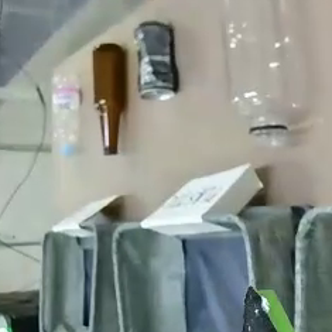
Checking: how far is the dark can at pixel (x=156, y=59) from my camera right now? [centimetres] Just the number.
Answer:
74.3
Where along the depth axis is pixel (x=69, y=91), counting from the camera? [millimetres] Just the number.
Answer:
1126
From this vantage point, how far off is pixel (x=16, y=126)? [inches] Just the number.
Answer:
69.6
